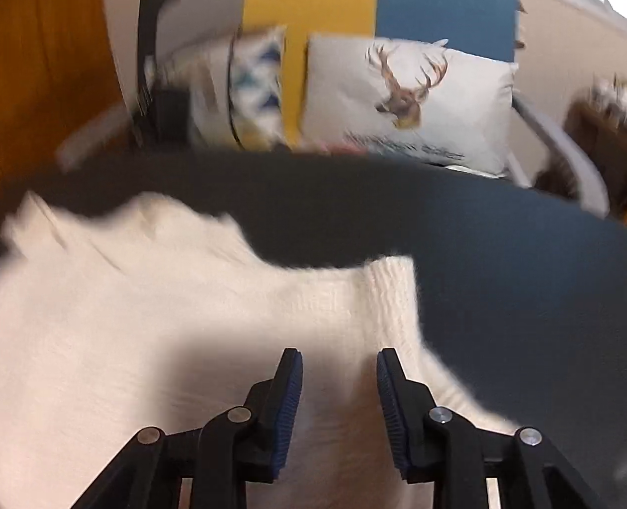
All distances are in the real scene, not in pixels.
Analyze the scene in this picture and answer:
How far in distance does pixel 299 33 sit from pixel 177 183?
59.8cm

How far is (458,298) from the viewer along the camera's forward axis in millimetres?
203

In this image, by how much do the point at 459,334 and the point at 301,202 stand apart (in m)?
0.184

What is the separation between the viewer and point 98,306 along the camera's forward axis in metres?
0.190

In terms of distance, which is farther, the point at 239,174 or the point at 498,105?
the point at 498,105

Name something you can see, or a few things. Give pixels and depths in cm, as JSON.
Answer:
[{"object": "sweater", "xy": [112, 326], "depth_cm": 17.8}]

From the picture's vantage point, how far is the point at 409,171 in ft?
1.069

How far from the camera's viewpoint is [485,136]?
0.568 m

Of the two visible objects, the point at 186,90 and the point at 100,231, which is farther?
the point at 186,90

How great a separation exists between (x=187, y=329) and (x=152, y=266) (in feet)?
0.235

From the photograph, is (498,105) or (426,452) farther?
(498,105)

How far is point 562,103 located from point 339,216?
1.094 m

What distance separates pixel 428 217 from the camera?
26.7 centimetres

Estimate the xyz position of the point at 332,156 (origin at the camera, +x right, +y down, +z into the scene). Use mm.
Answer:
(21, -117, 353)

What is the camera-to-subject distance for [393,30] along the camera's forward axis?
1.938 ft

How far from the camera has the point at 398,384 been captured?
3.56 inches

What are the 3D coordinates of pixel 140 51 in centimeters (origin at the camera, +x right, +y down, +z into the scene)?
(-65.5, -75.8, 81.3)

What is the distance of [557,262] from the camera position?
220 millimetres
